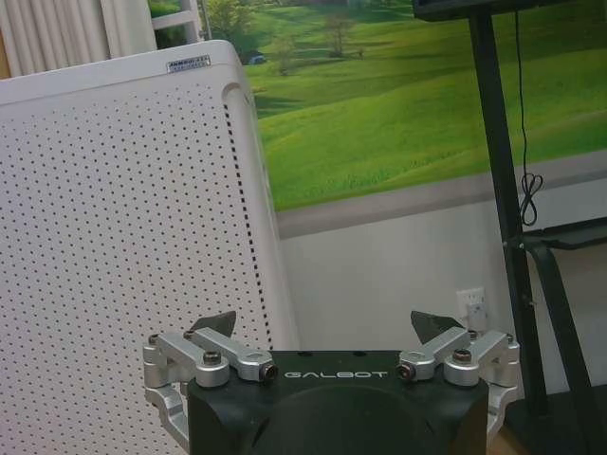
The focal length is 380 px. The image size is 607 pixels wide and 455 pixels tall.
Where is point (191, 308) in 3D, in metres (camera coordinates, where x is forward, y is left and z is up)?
(0.615, 0.187, -0.126)

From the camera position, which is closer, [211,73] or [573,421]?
[211,73]

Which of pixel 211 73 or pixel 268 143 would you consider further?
pixel 268 143

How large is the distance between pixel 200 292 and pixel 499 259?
35.95 inches

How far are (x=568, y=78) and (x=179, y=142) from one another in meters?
1.130

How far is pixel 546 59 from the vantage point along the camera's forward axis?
3.549 feet

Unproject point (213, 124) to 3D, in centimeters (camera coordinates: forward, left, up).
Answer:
(60.0, 14.6, 17.3)

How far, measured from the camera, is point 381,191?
111.6 cm

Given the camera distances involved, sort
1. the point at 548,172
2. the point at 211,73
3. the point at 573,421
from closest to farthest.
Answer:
the point at 211,73, the point at 573,421, the point at 548,172

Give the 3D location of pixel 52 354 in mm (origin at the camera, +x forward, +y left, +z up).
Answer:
(621, 423, -206)

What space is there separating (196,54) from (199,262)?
33.4 cm

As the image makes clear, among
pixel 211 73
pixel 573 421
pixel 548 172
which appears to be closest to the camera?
pixel 211 73

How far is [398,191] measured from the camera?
1115 mm

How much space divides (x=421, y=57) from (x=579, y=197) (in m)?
0.629

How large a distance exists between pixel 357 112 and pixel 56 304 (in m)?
0.886

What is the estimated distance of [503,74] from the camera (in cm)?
108.6

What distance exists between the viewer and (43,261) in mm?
612

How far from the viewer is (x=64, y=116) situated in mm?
599

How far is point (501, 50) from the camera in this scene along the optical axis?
108.0 centimetres

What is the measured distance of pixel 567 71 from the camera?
1.083 metres

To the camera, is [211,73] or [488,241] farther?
[488,241]

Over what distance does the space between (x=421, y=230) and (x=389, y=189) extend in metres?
0.159

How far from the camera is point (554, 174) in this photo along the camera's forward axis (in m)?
1.103
